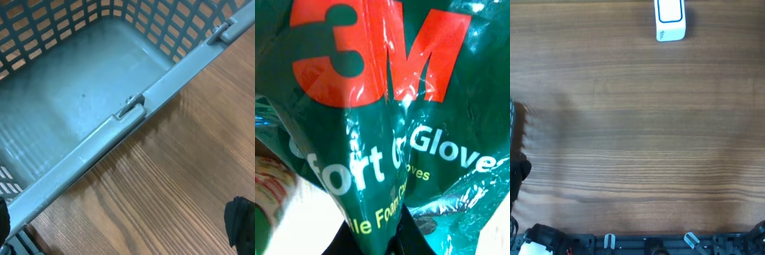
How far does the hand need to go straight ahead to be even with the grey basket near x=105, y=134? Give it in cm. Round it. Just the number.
7
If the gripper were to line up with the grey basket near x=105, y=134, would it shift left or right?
left
